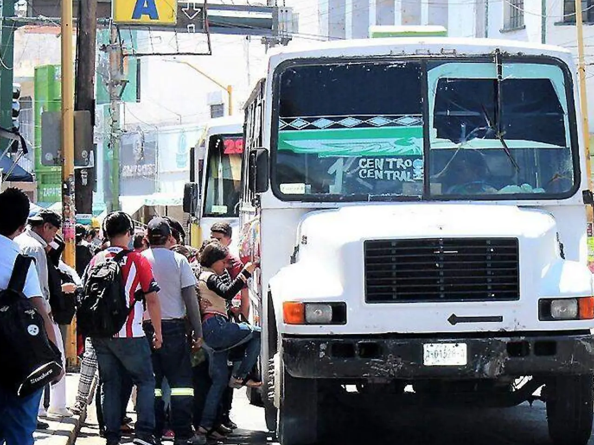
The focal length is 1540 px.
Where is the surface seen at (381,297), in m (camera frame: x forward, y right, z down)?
(10.84, 0.59, 0.53)

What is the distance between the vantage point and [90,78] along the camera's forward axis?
21.5 meters

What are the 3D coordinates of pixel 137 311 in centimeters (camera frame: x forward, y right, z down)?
(1131, -116, 65)

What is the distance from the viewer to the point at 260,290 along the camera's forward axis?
1232cm

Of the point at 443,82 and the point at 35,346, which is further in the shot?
the point at 443,82

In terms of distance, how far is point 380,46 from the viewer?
11990 mm

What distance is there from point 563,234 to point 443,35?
8.07 feet

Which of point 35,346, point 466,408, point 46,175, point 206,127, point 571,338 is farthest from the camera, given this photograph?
point 46,175

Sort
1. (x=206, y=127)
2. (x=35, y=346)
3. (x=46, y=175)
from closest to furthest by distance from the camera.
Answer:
(x=35, y=346) < (x=206, y=127) < (x=46, y=175)

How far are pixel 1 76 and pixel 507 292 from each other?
30.4 metres

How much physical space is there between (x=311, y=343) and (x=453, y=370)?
40.1 inches

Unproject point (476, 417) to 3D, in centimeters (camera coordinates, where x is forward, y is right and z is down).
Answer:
(1363, 159, 173)

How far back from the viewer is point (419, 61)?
473 inches

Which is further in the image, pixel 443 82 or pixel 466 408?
pixel 466 408

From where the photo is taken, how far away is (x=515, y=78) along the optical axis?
469 inches

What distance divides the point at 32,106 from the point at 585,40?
31.1 m

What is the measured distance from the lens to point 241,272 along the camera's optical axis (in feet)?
40.8

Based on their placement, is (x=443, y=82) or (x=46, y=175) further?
(x=46, y=175)

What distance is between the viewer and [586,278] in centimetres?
1099

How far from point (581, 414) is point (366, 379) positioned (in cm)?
164

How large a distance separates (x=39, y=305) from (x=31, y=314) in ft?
0.43

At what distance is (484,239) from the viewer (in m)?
10.8

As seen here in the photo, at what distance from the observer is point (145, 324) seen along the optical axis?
11891 mm
